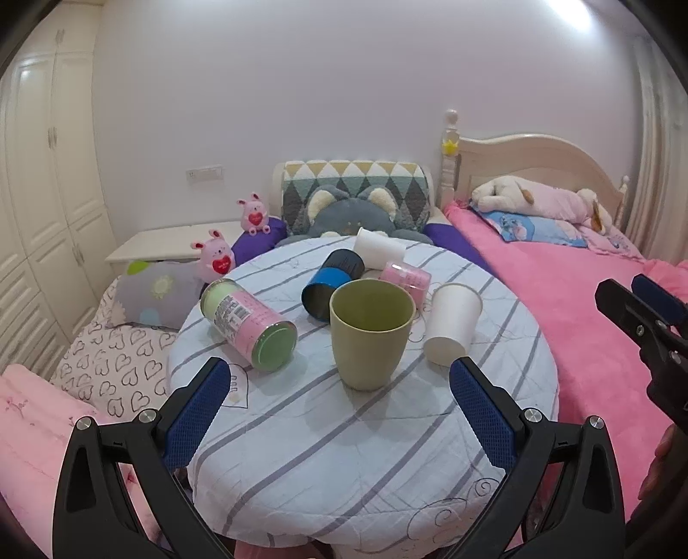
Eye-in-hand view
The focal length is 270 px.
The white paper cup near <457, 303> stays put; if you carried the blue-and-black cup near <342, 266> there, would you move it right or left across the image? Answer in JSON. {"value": "right"}
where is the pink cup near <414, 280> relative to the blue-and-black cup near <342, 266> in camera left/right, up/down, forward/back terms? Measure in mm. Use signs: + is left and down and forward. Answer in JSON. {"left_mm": -99, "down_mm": 20, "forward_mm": -17}
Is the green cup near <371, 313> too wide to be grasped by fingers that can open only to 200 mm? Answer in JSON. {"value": false}
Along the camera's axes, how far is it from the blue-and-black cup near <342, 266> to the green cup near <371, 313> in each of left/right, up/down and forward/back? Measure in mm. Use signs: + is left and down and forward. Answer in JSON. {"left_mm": -29, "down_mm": 55, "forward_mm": -94}
